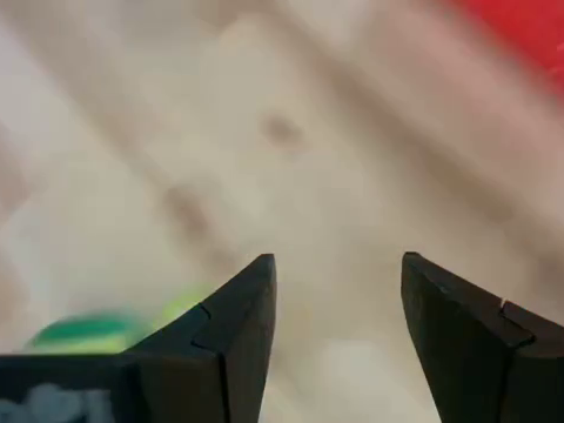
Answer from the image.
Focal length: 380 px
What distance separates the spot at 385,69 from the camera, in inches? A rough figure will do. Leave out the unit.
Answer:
8
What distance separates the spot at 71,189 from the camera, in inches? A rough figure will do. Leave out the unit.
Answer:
9
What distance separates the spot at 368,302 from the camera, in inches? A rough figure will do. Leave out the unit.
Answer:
7
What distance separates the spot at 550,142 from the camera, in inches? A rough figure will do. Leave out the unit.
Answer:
7
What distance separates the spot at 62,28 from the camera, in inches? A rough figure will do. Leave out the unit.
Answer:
10
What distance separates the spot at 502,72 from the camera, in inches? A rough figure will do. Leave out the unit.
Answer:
7
